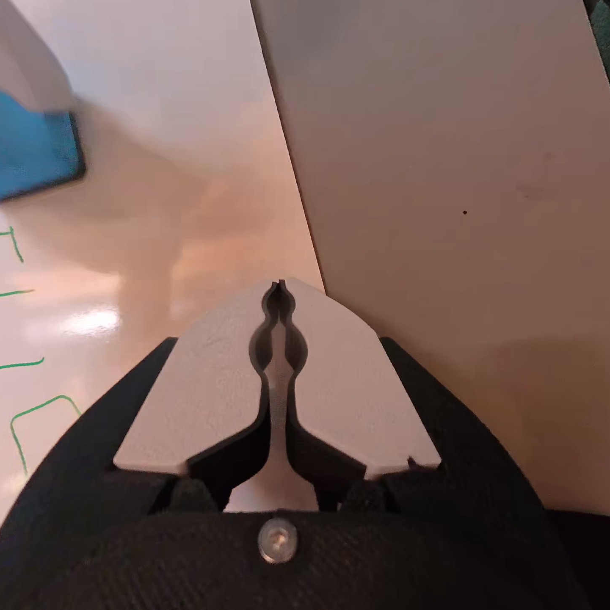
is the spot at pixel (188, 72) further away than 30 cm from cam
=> no
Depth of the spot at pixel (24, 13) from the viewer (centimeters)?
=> roughly 15.9 cm
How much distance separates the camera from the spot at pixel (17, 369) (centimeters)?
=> roughly 13.8 cm
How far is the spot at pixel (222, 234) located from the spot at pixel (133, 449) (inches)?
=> roughly 4.1 in
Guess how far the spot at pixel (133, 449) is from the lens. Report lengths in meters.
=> roughly 0.064 m
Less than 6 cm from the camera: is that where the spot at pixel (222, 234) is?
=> no
